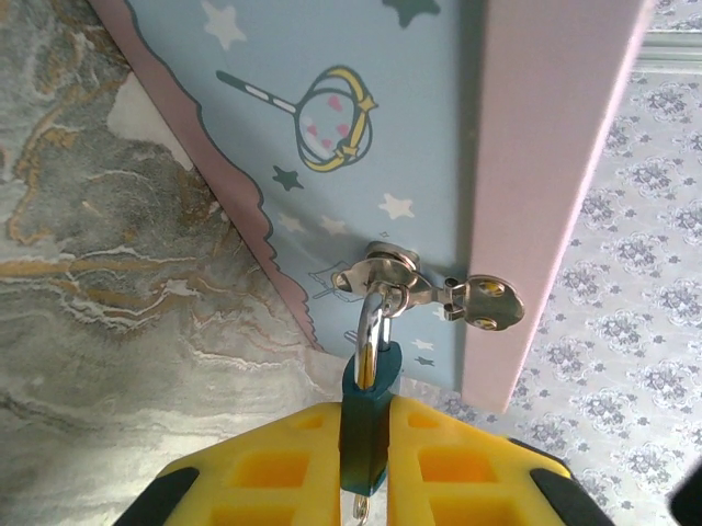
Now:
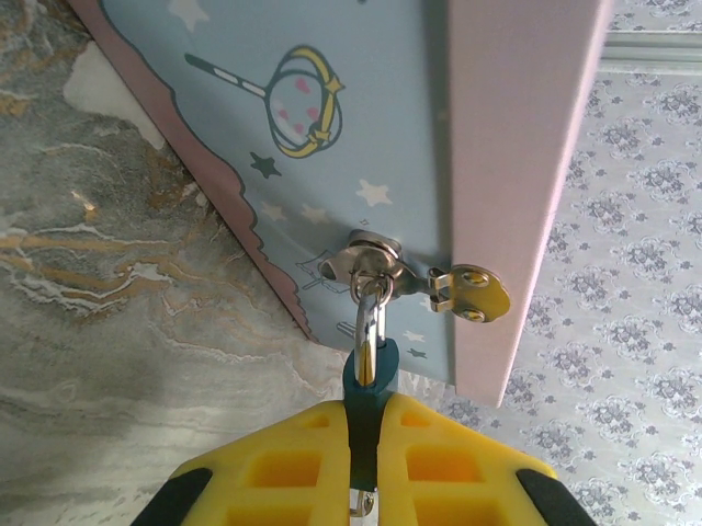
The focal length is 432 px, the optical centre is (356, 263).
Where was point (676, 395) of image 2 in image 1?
[666, 386]
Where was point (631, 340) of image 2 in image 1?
[622, 333]
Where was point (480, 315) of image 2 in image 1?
[493, 323]
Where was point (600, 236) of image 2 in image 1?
[591, 232]
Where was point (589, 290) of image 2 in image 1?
[581, 286]
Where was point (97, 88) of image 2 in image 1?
[135, 115]
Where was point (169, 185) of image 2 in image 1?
[197, 204]
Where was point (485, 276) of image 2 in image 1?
[501, 286]
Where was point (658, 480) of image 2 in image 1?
[650, 469]
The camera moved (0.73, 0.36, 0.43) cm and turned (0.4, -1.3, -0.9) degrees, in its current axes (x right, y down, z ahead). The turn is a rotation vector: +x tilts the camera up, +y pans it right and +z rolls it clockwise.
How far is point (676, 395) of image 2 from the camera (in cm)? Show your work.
In image 1: (666, 386)
Lens distortion: small
Without the rotation = (666, 386) rotated by (-0.4, 1.3, 0.9) degrees = (680, 396)
Disparity in x = 680 − 676 = 4 px, too small to triangulate
Depth ≈ 57.4 cm
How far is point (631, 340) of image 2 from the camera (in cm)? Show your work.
In image 1: (622, 333)
Lens distortion: small
Without the rotation = (622, 333) rotated by (-0.4, 1.3, 0.9) degrees = (635, 341)
Disparity in x = 635 − 631 = 4 px, too small to triangulate
Depth ≈ 60.2 cm
